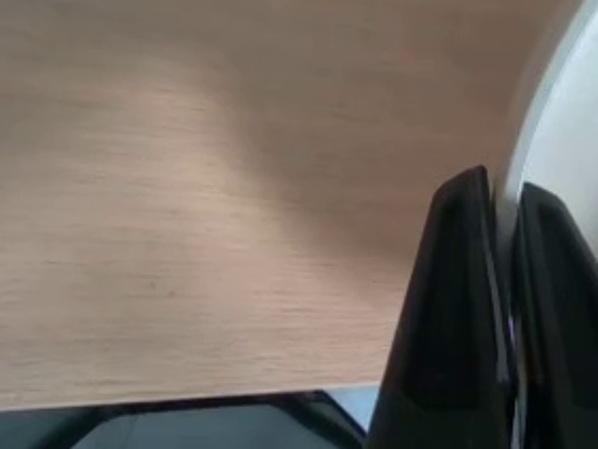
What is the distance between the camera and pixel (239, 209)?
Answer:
0.169 metres
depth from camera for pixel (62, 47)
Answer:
0.155 metres
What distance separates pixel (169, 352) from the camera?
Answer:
0.167 metres
